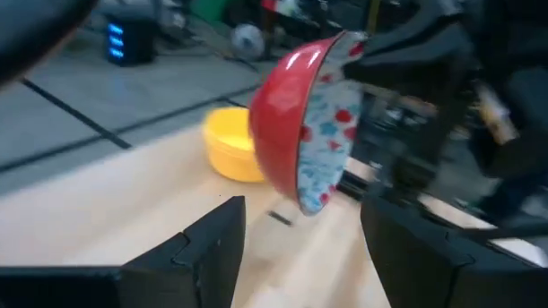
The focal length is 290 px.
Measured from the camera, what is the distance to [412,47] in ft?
0.690

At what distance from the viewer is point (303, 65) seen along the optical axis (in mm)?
164

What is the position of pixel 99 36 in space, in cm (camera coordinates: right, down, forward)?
(-212.3, -143.1, 356.6)

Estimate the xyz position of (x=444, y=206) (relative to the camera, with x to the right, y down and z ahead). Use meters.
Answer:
(0.441, 0.136, 0.734)

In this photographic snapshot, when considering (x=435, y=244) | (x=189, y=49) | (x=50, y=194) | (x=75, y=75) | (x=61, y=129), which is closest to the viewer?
(x=435, y=244)

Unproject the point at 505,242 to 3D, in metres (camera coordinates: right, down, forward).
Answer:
(0.540, 0.206, 0.654)

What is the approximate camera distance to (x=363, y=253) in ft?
1.753

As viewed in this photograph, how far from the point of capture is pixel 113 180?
1.085 feet

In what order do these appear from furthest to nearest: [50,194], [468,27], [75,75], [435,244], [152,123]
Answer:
1. [75,75]
2. [152,123]
3. [50,194]
4. [468,27]
5. [435,244]

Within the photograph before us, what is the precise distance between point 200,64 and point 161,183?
12.438 feet

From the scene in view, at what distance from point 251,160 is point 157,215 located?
0.120 meters

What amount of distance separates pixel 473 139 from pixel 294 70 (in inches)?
5.34

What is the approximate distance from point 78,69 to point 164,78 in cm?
78.2

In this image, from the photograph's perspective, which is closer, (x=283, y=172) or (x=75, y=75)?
(x=283, y=172)

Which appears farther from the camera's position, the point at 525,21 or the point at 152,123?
the point at 152,123

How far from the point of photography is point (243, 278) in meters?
0.432

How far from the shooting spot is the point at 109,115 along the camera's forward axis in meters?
2.316

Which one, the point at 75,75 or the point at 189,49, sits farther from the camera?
the point at 189,49

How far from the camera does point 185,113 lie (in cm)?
263.9

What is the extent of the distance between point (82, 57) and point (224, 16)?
274.7 cm

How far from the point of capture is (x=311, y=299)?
429 mm

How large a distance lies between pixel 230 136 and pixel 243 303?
23.7 centimetres

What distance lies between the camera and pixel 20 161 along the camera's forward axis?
5.518ft
